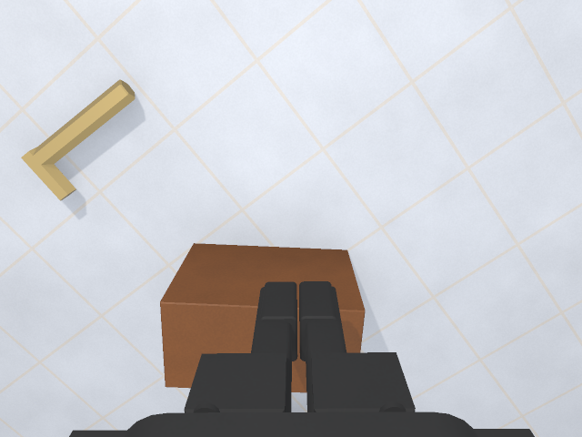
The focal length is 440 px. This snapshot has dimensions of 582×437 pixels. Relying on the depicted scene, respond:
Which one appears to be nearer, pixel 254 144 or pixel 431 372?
pixel 254 144

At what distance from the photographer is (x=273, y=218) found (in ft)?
0.675

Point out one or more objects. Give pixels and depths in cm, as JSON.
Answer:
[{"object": "block", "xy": [230, 299], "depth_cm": 16.1}, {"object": "hex key", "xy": [75, 137], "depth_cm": 18.6}]

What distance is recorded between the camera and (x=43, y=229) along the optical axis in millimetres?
209

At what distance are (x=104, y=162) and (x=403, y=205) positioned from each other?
13.9 centimetres

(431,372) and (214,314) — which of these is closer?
(214,314)

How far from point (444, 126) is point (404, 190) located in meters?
0.033

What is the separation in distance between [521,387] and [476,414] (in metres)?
0.028

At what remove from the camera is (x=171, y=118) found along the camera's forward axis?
0.627 ft

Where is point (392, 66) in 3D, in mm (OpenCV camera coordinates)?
(43, -64, 183)

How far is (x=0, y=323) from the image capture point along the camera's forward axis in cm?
22.6

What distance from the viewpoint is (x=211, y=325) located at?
0.524ft

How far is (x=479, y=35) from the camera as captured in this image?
179 millimetres

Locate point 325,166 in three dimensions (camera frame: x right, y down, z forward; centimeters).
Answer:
(1.5, -2.4, 19.7)

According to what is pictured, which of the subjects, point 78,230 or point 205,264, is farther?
point 78,230

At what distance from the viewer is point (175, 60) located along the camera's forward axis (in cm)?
18.3

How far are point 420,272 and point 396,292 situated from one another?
1.6 centimetres

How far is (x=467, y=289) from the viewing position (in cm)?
21.7
